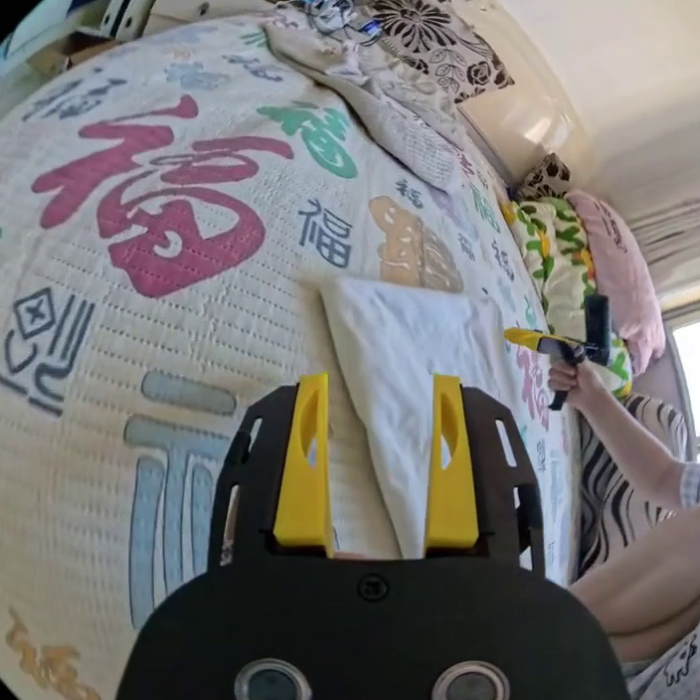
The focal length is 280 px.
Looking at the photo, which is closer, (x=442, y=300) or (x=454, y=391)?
(x=454, y=391)

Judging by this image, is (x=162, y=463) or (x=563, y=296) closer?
(x=162, y=463)

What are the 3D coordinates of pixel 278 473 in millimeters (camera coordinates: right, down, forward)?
(-21, 36, 75)

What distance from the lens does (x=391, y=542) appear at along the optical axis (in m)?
0.179

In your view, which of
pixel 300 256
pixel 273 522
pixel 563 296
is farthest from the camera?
pixel 563 296

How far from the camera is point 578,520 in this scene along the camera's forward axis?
0.597m

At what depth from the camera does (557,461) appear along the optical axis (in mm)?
471

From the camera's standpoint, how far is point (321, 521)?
0.203 feet

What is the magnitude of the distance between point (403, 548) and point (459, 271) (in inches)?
14.57

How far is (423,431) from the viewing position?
0.219 meters

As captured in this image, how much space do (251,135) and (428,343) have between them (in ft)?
0.887

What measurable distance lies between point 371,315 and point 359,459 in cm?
11.2

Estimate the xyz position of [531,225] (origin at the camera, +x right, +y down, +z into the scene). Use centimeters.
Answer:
(61.9, -45.1, 78.6)

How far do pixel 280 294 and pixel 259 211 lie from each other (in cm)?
7.4

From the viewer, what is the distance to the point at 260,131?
22.4 cm

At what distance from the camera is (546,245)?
31.34 inches

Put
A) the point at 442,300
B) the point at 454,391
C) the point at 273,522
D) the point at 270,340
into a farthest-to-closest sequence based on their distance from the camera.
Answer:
the point at 442,300, the point at 270,340, the point at 454,391, the point at 273,522

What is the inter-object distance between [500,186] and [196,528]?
4.399ft

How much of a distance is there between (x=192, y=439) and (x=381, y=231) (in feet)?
0.890

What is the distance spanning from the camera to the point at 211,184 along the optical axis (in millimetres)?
178

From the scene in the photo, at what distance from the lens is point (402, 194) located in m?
0.364

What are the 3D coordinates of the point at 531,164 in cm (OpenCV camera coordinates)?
(94.1, -103.1, 110.4)

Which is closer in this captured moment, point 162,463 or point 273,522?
point 273,522
